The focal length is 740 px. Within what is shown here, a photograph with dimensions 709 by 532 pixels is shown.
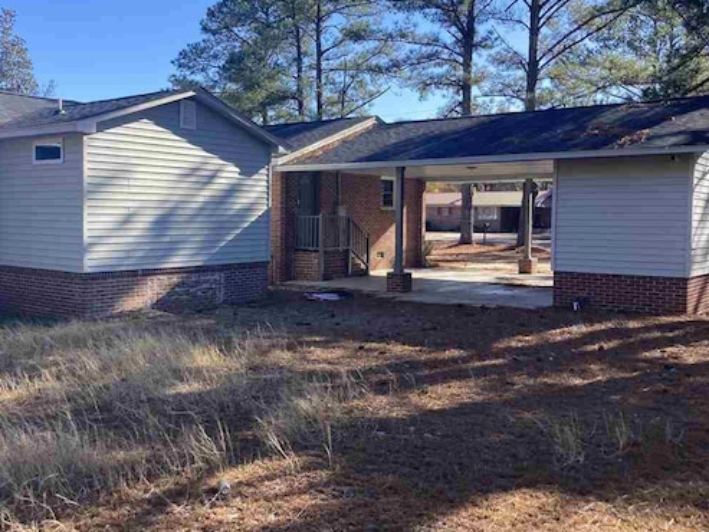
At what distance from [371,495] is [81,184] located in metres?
8.54

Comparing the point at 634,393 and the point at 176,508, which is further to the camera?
the point at 634,393

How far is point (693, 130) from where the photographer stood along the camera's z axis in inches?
484

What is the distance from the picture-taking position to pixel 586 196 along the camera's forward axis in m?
12.9

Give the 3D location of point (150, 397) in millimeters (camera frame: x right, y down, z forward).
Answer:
(-1894, 1220, 6756)

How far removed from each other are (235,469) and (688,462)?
10.4 ft

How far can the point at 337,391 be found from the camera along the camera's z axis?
706 cm

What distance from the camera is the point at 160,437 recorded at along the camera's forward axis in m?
5.56

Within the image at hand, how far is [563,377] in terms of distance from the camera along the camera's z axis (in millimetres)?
8089

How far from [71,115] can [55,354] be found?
5174 millimetres

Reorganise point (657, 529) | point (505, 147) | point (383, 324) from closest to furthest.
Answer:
point (657, 529) < point (383, 324) < point (505, 147)

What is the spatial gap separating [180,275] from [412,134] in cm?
715

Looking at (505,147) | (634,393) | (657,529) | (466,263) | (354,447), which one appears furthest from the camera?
(466,263)

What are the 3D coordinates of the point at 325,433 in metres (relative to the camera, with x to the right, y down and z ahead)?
(-0.23, 1.31, 5.76)

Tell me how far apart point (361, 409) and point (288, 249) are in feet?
37.8

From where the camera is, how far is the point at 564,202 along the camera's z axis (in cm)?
1309

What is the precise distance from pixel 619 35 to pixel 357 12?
34.1ft

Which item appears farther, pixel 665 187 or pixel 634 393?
pixel 665 187

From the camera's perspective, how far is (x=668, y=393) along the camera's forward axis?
24.3 ft

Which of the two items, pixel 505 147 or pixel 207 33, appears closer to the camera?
pixel 505 147

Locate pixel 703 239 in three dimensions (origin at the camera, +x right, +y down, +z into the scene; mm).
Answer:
(5959, -457, 12867)

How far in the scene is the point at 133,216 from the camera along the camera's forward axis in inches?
480

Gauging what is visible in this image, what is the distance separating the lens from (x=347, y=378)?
24.6 feet
